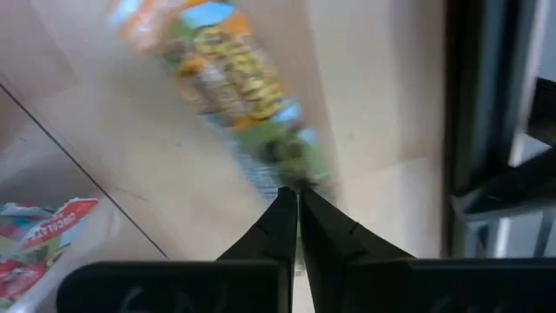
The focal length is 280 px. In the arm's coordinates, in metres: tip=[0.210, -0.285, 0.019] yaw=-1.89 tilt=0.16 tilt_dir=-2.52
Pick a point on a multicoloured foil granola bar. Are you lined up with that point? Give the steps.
Multicoloured foil granola bar: pixel (228, 76)
Going straight down, the gripper lands at: (291, 169)
Offset right in the picture ≈ -0.026 m
Offset up in the picture ≈ 0.047 m
Picture right, in the arm's axes = (cos(yaw), sin(yaw)) = (cos(-1.89), sin(-1.89)) = (-0.314, -0.949)
Picture up, in the arm's axes = (-sin(yaw), cos(yaw)) = (0.949, -0.314)
Move = offset right × picture right + offset up × picture up = -0.026 × (-0.314, -0.949) + 0.047 × (0.949, -0.314) = (0.053, 0.010) m
New position = tip + move = (0.210, -0.285) + (0.053, 0.010) = (0.263, -0.275) m
Distance to move = √(0.053² + 0.010²) = 0.054 m
Lined up (within 0.02 m)? 0.054 ≥ 0.02, so no
